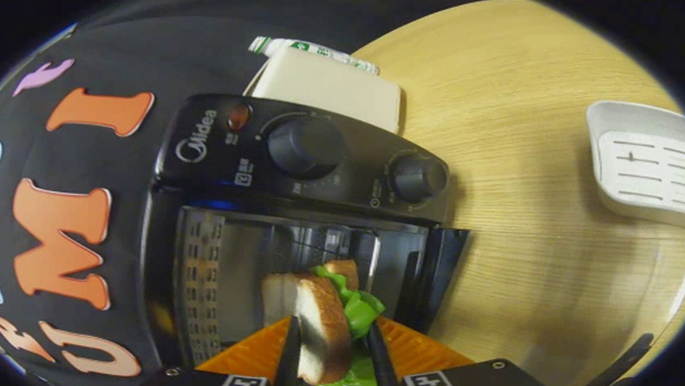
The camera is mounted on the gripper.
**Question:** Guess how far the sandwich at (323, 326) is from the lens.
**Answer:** ~12.1 cm.

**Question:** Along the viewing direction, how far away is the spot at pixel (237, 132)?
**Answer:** ~11.3 cm.

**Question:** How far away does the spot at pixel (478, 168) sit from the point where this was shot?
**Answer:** ~18.7 cm.

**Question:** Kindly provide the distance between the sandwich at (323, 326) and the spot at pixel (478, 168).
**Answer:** ~16.6 cm.

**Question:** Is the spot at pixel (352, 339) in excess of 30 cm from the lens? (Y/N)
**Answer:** N.

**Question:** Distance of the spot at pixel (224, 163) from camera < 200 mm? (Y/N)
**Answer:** Y.

